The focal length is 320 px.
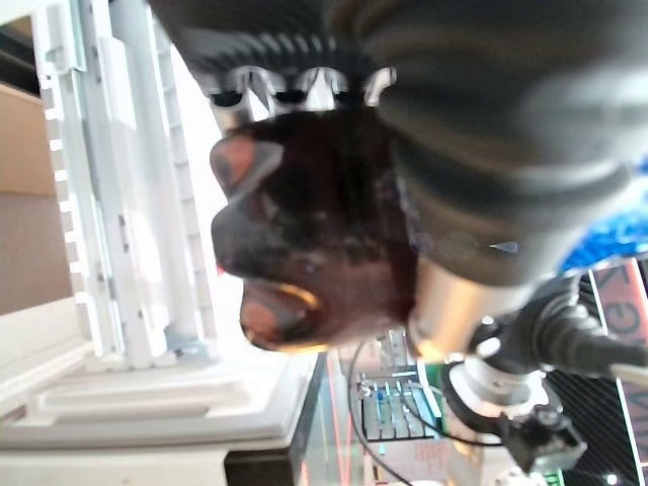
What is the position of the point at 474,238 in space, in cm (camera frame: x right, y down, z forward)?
(2.8, -0.4, 6.2)

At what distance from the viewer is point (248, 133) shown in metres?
0.091

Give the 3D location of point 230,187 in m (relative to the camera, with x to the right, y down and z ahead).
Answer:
(-0.029, -0.021, 0.092)

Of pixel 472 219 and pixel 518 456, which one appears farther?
pixel 518 456

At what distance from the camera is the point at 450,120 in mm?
53

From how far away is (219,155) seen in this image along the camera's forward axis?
94 mm

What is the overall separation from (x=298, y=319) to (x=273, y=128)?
0.054 metres

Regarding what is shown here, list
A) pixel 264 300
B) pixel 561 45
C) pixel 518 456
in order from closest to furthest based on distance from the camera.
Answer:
pixel 561 45, pixel 264 300, pixel 518 456

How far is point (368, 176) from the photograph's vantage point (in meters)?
0.087

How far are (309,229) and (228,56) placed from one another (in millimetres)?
46

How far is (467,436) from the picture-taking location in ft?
1.125

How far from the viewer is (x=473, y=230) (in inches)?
2.42

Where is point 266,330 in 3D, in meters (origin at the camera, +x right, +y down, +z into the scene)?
(-0.018, 0.020, 0.091)

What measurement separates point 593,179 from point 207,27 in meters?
0.079

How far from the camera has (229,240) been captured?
9.0 cm

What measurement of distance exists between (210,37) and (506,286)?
3.30 inches

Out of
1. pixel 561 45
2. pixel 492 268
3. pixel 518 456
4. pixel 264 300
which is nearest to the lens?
pixel 561 45

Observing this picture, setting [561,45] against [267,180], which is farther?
[267,180]

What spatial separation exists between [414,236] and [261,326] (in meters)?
0.050

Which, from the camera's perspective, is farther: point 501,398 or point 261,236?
point 501,398

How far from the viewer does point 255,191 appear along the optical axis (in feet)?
0.288

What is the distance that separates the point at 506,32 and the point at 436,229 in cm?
3.4

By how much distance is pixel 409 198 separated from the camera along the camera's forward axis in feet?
0.220
